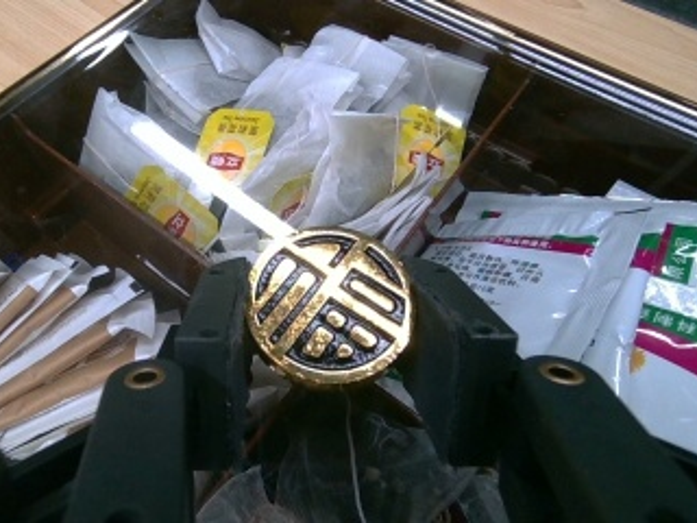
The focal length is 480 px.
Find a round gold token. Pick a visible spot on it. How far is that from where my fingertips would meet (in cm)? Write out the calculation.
Where the fingertips would meet: at (319, 289), depth ≈ 11.2 cm
Round gold token: at (329, 293), depth ≈ 9.0 cm
Ahead = object depth - fingertip depth = 9.0 - 11.2 = -2.2 cm
Right of the fingertips ≈ 0.0 cm
Down from the fingertips ≈ -0.1 cm
Straight-line distance = √(ahead² + right² + down²) = √((-2.2)² + 0.0² + (-0.1)²) = 2.2 cm
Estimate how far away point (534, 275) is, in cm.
13.9
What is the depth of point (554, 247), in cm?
14.2
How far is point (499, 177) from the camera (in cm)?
19.0
